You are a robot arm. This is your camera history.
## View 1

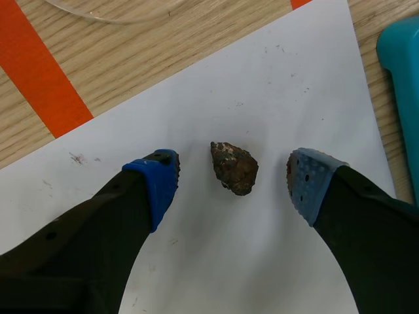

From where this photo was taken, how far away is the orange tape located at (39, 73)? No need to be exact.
10cm
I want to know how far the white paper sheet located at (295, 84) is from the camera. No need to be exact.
12cm
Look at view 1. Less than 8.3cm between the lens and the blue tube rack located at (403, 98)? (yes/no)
no
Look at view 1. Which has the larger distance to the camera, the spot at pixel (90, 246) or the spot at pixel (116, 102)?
the spot at pixel (116, 102)
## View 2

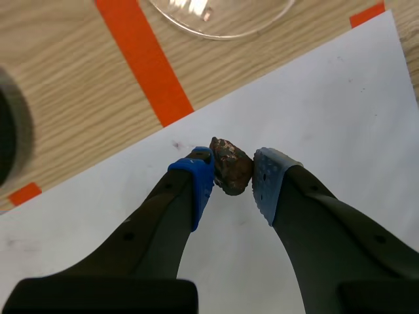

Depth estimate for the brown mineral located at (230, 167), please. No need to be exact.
14cm
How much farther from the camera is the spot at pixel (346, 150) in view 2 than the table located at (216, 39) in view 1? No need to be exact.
5cm
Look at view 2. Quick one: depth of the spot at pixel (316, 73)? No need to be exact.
14cm
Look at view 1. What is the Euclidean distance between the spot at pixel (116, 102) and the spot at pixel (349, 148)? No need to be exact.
11cm
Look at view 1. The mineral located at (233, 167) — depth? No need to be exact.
11cm
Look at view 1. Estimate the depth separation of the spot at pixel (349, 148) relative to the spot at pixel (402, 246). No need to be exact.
6cm
